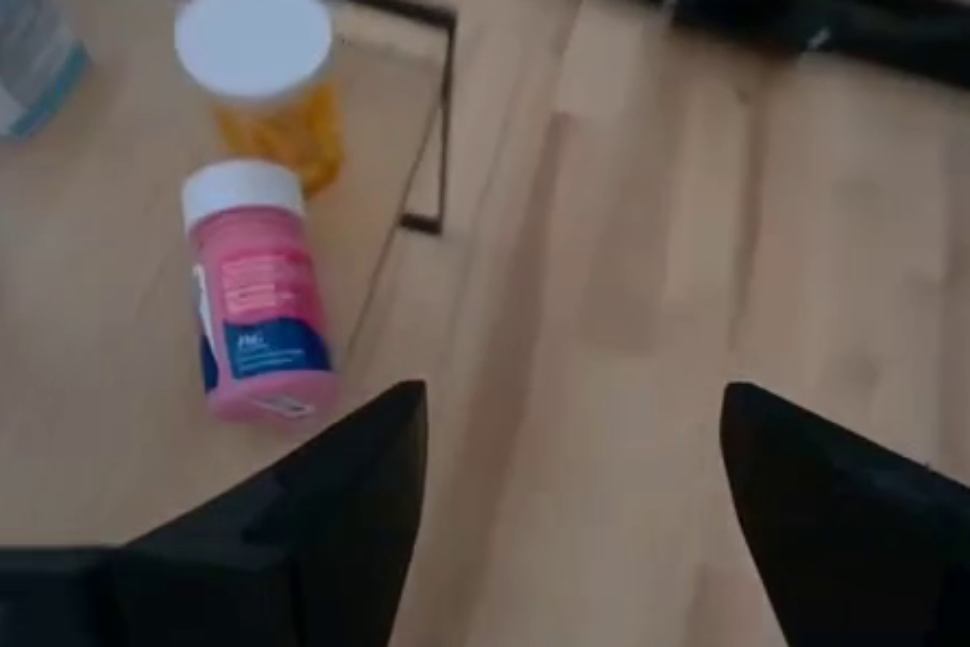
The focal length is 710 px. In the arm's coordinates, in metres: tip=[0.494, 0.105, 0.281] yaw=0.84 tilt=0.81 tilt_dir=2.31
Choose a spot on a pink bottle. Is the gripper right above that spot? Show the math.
Pink bottle: at (258, 297)
Where the gripper would land: (486, 578)
Offset right in the picture ≈ -0.079 m
Offset up in the picture ≈ 0.062 m
Picture right, in the arm's axes = (cos(yaw), sin(yaw)) = (cos(0.84), sin(0.84)) = (0.667, 0.745)
Picture up, in the arm's axes = (-sin(yaw), cos(yaw)) = (-0.745, 0.667)
Move = offset right × picture right + offset up × picture up = -0.079 × (0.667, 0.745) + 0.062 × (-0.745, 0.667) = (-0.099, -0.018) m
New position = tip + move = (0.494, 0.105) + (-0.099, -0.018) = (0.395, 0.087) m
Length of the move = √((-0.099)² + (-0.018)²) = 0.101 m
Lined up (within 0.02 m)? 0.101 ≥ 0.02, so no
